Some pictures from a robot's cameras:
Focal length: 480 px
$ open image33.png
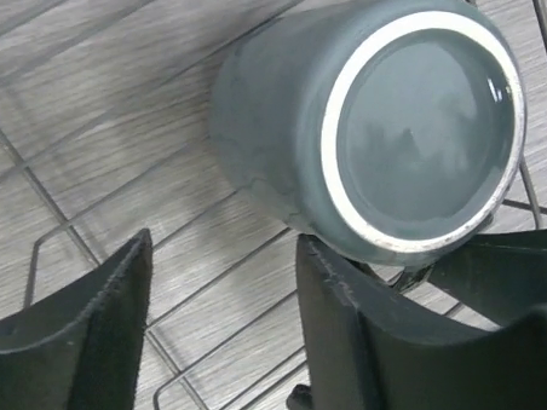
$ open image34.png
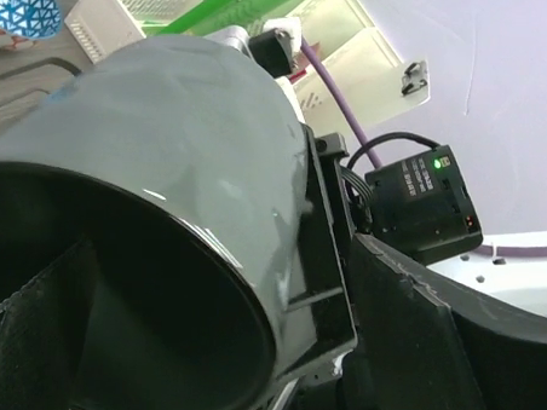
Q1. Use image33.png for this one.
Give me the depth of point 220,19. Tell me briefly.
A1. The depth of point 220,19 is 21.6 centimetres.

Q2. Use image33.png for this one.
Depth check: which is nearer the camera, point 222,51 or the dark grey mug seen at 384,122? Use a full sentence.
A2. Looking at point 222,51 and the dark grey mug seen at 384,122, what sits nearer the lens is the dark grey mug seen at 384,122.

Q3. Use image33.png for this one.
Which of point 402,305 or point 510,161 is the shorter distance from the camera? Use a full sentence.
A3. Checking point 402,305 against point 510,161, the one with less depth is point 402,305.

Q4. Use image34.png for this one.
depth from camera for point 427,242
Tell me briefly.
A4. Point 427,242 is at a depth of 27.9 centimetres.

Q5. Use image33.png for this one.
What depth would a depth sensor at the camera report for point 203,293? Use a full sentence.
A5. Seen from the camera, point 203,293 lies at a depth of 24.6 centimetres.

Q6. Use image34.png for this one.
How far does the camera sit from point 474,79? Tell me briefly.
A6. Point 474,79 appears at a camera distance of 66.8 centimetres.

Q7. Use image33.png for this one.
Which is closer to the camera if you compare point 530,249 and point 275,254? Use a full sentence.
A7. Between point 530,249 and point 275,254, the one closer to the camera is point 530,249.

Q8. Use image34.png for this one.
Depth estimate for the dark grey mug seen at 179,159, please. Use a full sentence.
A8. As far as I can tell, the dark grey mug seen at 179,159 is 10.0 centimetres from the camera.

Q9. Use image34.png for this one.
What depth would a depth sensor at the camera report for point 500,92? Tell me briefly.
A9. The scene depth at point 500,92 is 66.2 centimetres.

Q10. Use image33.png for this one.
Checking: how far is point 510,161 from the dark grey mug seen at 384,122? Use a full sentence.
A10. Point 510,161 and the dark grey mug seen at 384,122 are 4.7 centimetres apart.

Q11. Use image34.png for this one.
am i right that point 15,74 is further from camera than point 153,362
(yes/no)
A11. yes

